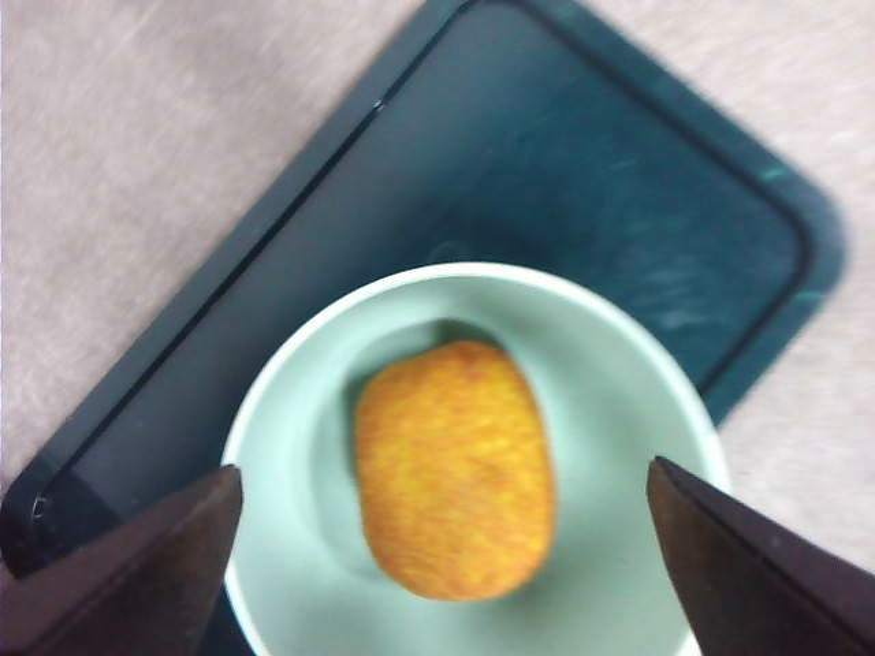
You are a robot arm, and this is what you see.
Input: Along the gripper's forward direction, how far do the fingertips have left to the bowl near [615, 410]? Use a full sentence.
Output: The along-axis distance from the fingertips to the bowl works out to 4.9 cm.
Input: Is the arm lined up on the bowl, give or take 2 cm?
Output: No.
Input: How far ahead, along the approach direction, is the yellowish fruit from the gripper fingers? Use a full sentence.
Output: Along the tool axis, the yellowish fruit sits beyond the tool tip by 3.2 cm.
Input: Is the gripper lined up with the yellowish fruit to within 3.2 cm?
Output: Yes.
